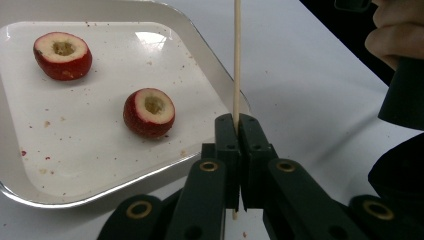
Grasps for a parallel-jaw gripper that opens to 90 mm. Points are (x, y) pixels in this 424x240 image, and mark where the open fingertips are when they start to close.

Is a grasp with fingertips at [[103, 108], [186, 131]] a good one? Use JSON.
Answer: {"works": true}

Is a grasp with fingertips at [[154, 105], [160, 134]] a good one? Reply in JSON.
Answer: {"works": false, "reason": "too_narrow"}

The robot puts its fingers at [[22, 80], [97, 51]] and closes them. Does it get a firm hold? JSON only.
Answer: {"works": true}

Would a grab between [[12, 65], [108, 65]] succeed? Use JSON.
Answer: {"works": true}

